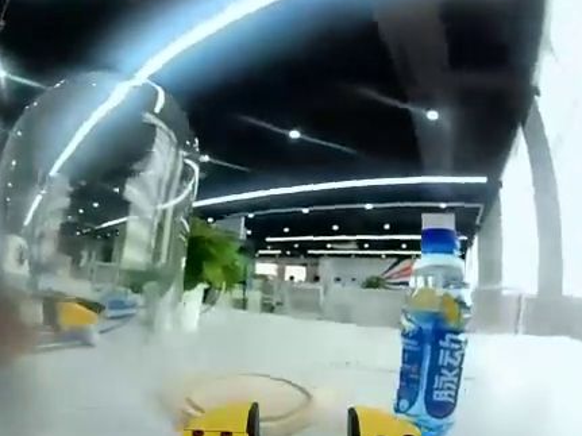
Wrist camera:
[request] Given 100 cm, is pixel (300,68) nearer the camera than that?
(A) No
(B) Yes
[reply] A
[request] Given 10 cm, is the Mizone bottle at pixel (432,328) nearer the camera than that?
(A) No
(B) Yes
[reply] A
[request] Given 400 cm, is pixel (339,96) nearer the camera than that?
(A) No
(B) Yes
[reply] B
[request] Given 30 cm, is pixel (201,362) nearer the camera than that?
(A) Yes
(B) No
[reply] B
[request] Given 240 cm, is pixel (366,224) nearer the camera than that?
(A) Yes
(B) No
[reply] B
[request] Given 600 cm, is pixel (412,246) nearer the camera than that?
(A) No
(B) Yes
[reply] B
